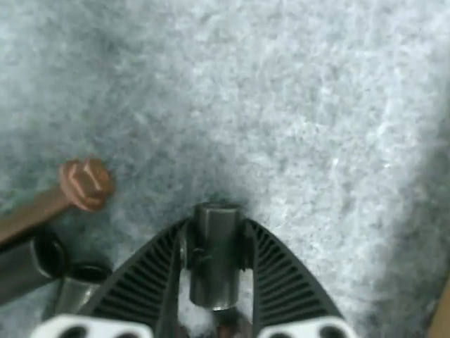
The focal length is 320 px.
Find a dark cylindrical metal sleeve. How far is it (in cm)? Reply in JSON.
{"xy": [36, 262], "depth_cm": 10.5}
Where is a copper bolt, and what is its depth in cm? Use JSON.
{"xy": [85, 186], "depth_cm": 10.6}
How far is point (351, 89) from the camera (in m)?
0.12
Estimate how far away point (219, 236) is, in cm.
10.6
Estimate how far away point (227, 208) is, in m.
0.11
